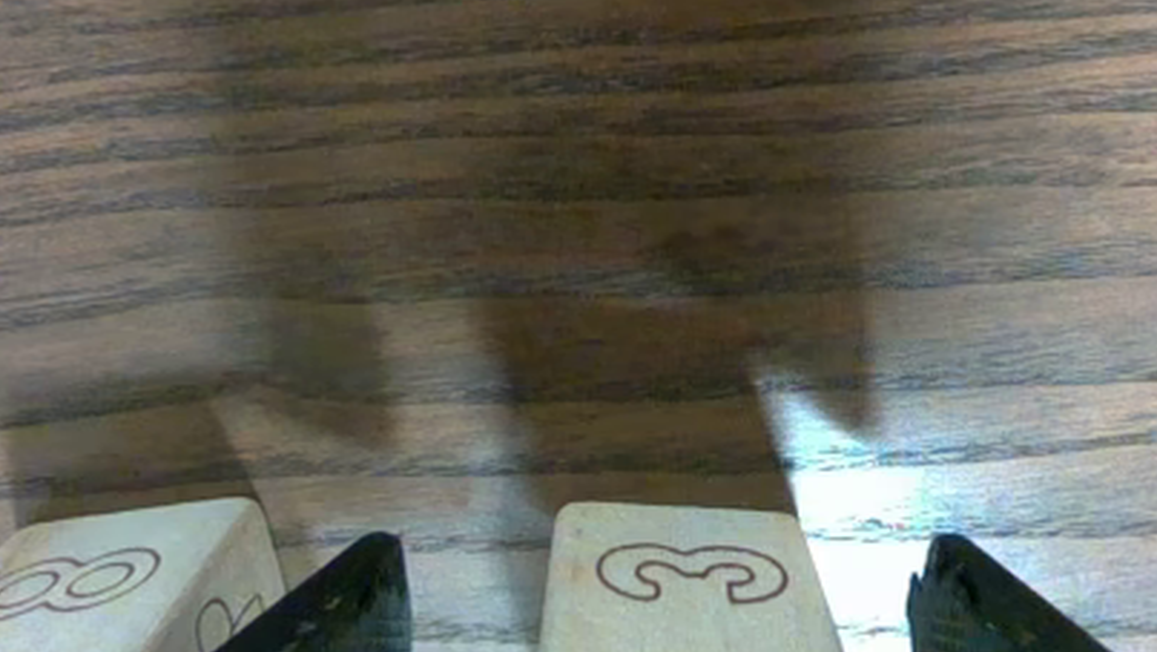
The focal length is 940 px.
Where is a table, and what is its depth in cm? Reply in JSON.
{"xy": [592, 173], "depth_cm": 10.2}
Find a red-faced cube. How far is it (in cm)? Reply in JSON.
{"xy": [47, 647], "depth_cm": 8.5}
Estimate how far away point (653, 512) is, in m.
0.110
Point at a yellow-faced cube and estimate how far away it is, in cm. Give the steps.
Location: (690, 616)
Edges: (541, 639), (839, 639)
Size in pixels = 839 - 541 = 298 px
True size: about 2.9 cm
Distance from the camera = focal length * true size / size in pixels = 940 * 2.9 / 298 = 9.1 cm
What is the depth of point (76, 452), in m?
0.108
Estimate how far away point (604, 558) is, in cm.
10.0
